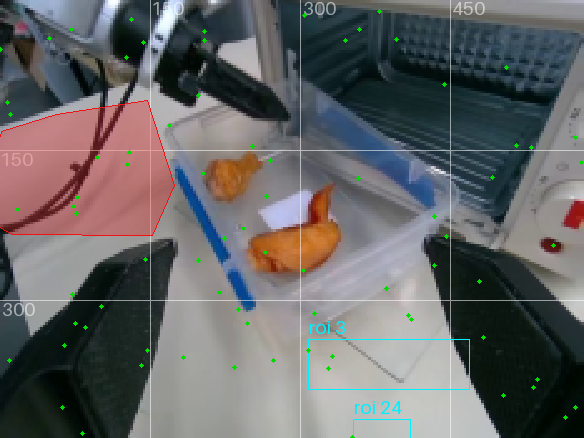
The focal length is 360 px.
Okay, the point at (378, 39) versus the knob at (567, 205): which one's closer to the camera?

the knob at (567, 205)

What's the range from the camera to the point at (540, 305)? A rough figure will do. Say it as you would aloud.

sixty-three millimetres

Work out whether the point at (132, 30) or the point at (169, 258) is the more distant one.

the point at (132, 30)

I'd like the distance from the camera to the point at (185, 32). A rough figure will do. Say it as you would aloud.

two hundred forty-one millimetres

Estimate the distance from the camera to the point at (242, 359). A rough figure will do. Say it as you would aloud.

two hundred fifty-one millimetres

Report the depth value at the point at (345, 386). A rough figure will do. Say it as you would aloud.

two hundred twenty-nine millimetres

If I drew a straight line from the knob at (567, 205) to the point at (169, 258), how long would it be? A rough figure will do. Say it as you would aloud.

two hundred forty millimetres

